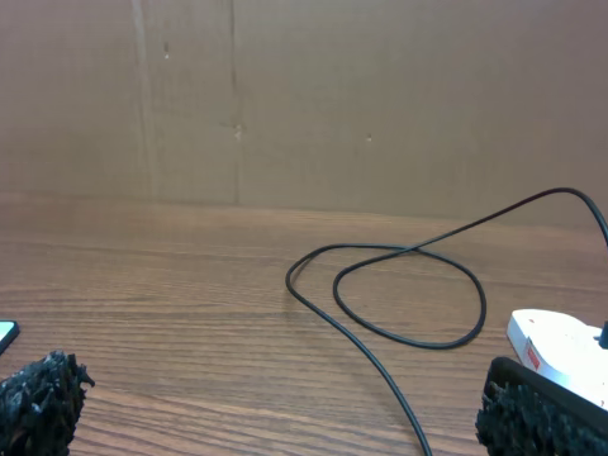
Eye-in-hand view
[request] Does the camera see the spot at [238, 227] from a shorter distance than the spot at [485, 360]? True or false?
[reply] false
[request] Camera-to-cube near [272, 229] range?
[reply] I don't see the cube anywhere in the frame.
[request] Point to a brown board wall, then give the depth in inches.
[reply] [290, 103], 22.8 inches
